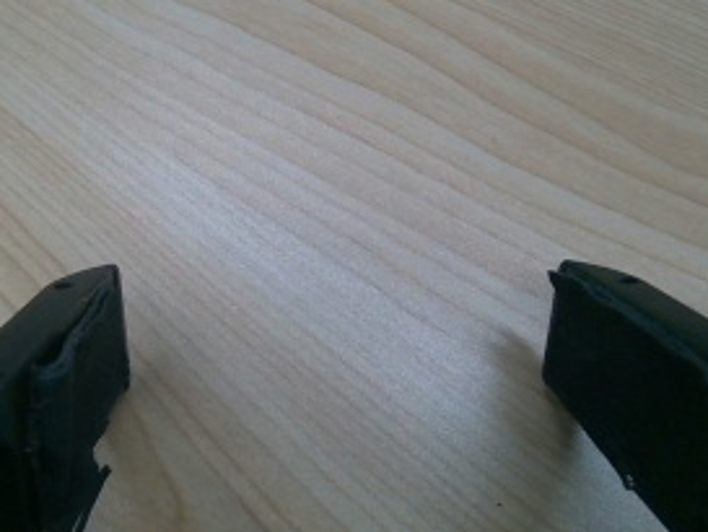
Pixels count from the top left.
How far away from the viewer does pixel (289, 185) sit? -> 12.5cm.
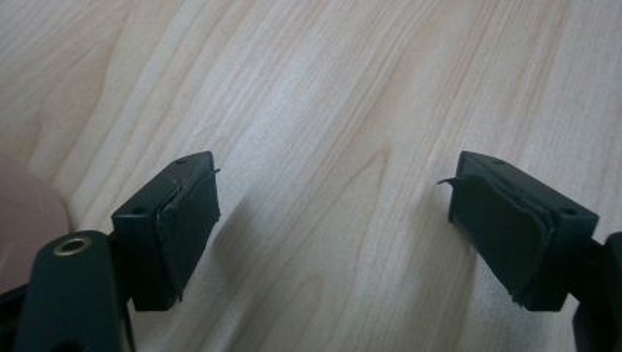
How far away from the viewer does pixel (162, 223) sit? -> 6.5cm.
